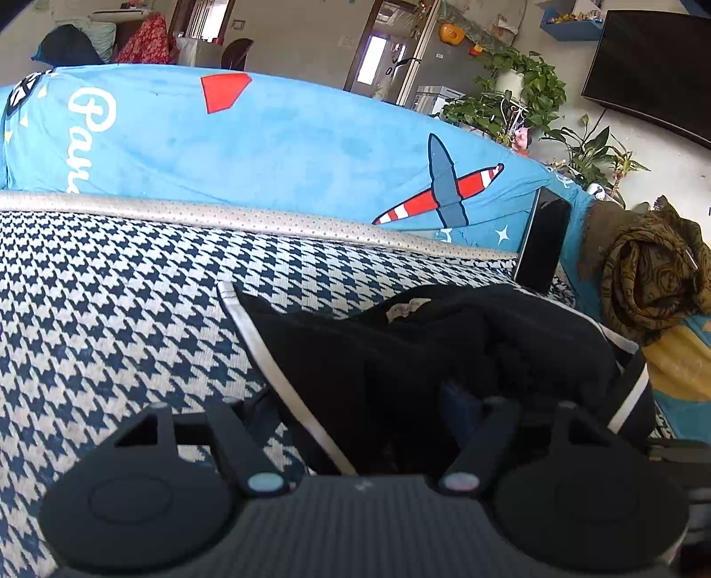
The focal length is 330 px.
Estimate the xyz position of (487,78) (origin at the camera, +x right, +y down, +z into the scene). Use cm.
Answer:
(60.8, -112.4, 125.9)

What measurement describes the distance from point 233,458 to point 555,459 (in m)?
0.07

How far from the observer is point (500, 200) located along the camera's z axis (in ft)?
1.46

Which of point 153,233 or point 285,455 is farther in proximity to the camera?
point 153,233

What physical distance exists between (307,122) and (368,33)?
4.24 meters

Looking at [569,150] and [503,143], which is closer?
[569,150]

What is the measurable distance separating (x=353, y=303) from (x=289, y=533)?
25.0 cm

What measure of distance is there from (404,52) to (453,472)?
2.73 metres

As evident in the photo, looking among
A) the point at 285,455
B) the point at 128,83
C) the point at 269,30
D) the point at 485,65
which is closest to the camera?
the point at 285,455

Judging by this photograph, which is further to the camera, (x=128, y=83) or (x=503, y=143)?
(x=503, y=143)

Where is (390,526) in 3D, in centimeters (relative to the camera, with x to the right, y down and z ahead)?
(0.5, 3.8, 4.8)

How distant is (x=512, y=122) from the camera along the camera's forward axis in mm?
1235

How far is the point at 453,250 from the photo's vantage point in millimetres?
437

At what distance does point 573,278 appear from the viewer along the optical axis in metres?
0.45

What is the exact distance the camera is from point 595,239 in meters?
0.38

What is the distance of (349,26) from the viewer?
301.9 cm

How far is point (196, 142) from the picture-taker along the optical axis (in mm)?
314

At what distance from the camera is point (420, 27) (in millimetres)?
1635

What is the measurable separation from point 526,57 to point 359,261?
5.000 ft

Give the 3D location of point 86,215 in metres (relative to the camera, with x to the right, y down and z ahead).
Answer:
(-0.319, -0.105, 0.270)

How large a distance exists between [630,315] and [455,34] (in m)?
2.21

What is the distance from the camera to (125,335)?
0.624ft

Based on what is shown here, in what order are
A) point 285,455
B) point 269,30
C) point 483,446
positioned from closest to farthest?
point 483,446 → point 285,455 → point 269,30
